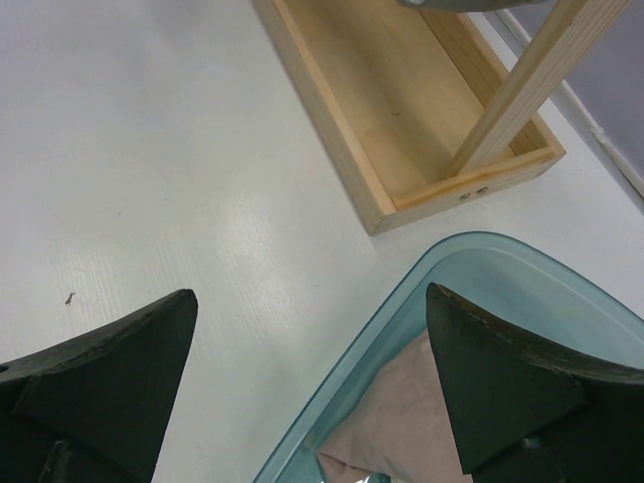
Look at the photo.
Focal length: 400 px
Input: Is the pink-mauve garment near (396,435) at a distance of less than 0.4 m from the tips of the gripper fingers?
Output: yes
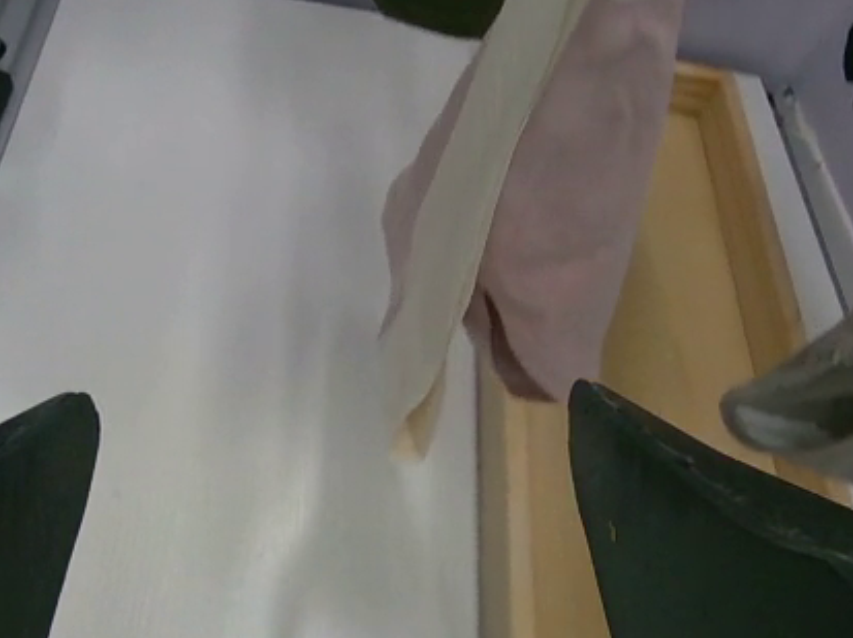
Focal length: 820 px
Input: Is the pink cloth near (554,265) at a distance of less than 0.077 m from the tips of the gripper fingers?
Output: no
